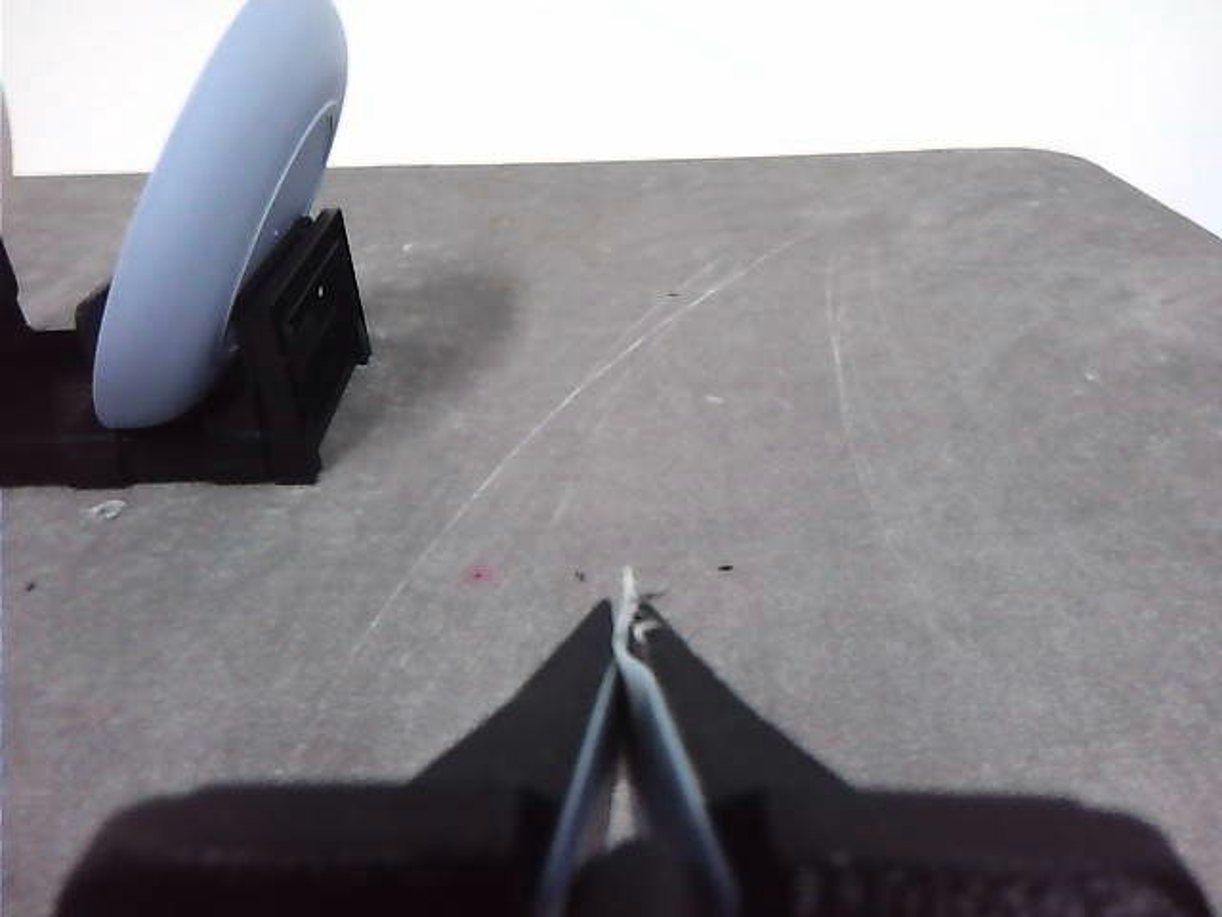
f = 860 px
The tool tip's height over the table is 0.113 m.
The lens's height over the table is 0.210 m.
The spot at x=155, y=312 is 0.092 m above the table.
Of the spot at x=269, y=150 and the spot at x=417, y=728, the spot at x=269, y=150 is higher.
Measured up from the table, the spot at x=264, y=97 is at 0.148 m.
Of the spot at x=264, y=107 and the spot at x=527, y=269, the spot at x=527, y=269 is lower.
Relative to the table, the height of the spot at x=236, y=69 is 0.158 m.
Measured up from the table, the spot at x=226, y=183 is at 0.127 m.
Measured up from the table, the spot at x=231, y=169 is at 0.131 m.
